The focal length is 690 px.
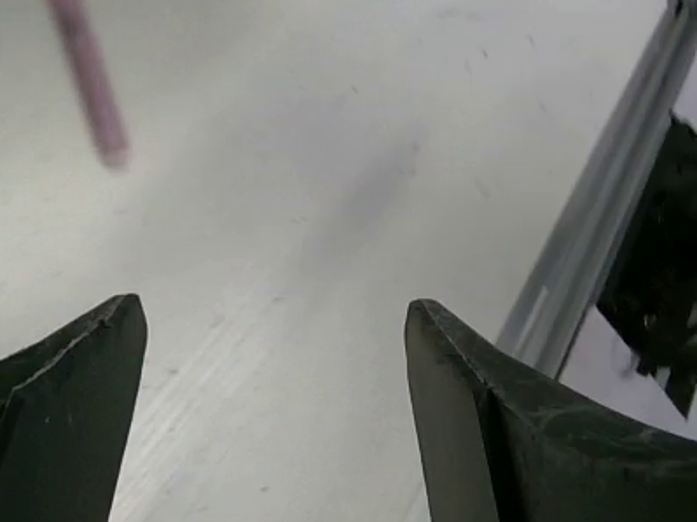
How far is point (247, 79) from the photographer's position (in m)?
0.340

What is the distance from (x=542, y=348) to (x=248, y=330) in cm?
19.3

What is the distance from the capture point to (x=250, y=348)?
310 mm

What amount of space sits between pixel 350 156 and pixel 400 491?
172mm

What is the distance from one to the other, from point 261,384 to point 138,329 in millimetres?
166

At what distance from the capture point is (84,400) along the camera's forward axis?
11.0cm

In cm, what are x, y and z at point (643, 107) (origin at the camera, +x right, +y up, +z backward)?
(22.3, 11.7, -53.2)

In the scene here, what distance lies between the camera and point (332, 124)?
1.194ft

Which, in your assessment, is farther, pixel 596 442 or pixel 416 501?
pixel 416 501

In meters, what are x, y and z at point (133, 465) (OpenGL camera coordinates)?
(-0.086, -0.081, -0.270)

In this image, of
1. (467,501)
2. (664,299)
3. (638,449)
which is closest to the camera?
(638,449)

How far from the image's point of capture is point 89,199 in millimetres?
283

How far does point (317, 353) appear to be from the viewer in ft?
1.078

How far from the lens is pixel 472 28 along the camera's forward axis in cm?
44.5

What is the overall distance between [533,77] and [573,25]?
0.076 metres

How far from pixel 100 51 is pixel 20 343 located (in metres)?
0.135

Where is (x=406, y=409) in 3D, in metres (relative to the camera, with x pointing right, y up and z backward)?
(0.028, -0.074, -0.350)

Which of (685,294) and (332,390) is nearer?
(332,390)

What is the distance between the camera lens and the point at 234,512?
289mm

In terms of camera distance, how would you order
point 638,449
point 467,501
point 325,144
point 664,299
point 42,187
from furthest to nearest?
point 664,299 → point 325,144 → point 42,187 → point 467,501 → point 638,449

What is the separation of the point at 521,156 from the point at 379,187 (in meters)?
0.120

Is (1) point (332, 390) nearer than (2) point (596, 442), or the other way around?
(2) point (596, 442)

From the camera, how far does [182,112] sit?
316 millimetres
